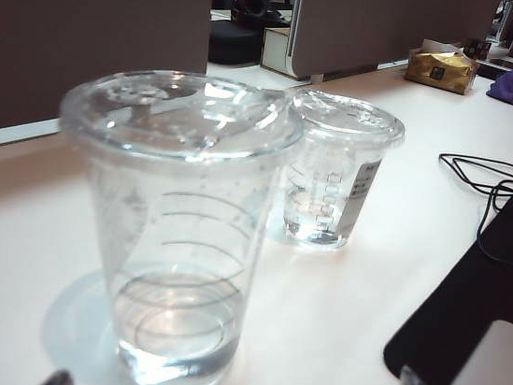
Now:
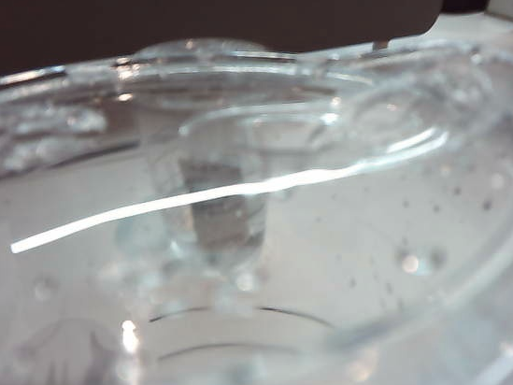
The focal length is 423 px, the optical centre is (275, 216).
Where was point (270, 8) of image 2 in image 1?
out of view
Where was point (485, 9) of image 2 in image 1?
[262, 59]
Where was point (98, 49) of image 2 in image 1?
out of view
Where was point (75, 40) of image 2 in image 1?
out of view
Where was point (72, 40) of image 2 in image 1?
out of view
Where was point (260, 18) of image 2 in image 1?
out of view
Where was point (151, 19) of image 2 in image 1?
out of view
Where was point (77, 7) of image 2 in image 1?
out of view
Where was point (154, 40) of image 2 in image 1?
out of view
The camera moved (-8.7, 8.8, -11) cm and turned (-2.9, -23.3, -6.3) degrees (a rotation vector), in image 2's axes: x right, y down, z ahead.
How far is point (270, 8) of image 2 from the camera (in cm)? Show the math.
Same point in image 1: out of view, so can't triangulate
Depth ≈ 53.7 cm
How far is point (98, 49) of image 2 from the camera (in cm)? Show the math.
Same point in image 1: out of view, so can't triangulate
Depth ≈ 47.4 cm
